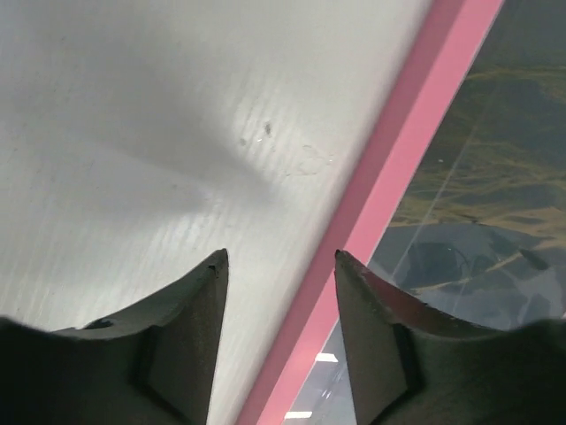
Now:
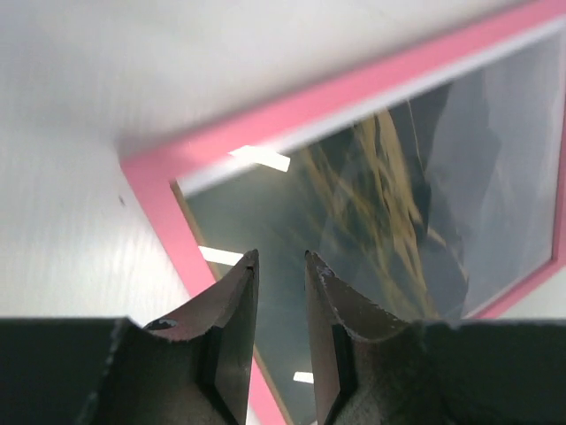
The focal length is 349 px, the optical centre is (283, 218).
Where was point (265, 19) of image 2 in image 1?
out of view
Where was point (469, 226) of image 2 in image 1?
out of view
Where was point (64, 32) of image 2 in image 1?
out of view
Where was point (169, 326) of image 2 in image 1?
on the gripper
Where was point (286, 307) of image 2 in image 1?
hidden
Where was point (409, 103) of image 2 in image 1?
out of view
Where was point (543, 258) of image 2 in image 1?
out of view
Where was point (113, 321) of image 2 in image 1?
on the gripper
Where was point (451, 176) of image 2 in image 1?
out of view
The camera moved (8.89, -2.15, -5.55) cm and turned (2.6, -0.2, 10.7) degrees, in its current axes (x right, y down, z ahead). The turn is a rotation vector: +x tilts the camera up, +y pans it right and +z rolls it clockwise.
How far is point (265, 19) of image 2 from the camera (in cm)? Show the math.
In image 1: out of view, so can't triangulate
Depth by eye: about 21.5 cm
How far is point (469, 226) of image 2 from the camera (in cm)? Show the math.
In image 1: out of view, so can't triangulate
Depth by eye: about 35.1 cm
